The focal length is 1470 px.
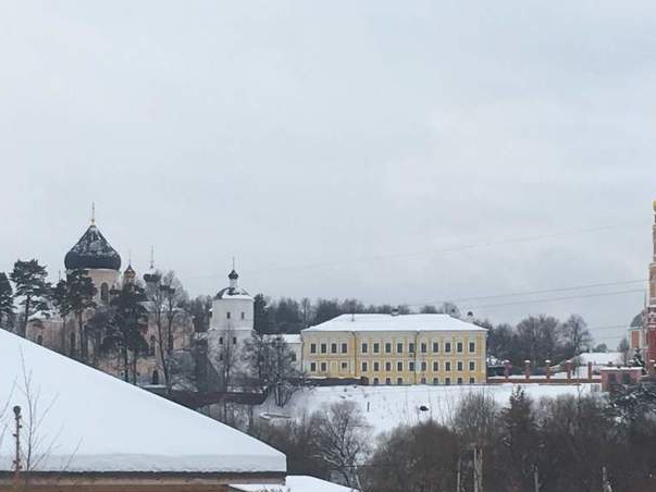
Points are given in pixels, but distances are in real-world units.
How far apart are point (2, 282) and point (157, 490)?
6280 centimetres

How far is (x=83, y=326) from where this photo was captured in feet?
257

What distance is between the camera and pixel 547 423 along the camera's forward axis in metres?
55.8

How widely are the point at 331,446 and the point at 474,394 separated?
47.0ft

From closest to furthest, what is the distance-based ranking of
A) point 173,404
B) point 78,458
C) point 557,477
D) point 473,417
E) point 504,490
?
point 78,458
point 173,404
point 504,490
point 557,477
point 473,417

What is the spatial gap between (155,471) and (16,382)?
1.77 metres

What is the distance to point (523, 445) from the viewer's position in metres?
47.3

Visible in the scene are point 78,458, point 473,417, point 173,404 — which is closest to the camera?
point 78,458

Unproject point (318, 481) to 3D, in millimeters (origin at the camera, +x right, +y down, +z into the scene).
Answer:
(-248, 5969, 37230)

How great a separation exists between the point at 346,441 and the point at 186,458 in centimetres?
5421

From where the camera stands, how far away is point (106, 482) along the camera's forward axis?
40.8ft

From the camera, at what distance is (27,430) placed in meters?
12.4

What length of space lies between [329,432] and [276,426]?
332 cm

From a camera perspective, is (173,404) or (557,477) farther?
(557,477)

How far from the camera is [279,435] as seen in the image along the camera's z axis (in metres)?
61.9

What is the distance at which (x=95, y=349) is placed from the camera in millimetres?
77755

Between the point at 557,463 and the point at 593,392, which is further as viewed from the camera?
the point at 593,392

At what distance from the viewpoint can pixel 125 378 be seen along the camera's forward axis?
250 ft

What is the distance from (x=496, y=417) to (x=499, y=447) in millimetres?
12747

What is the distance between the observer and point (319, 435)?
64.4 metres

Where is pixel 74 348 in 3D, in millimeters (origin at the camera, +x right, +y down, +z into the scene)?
(-12867, 5223, 74892)

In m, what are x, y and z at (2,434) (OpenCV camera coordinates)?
(-2.69, 1.56, 12.21)

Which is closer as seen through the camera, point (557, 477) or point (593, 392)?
point (557, 477)
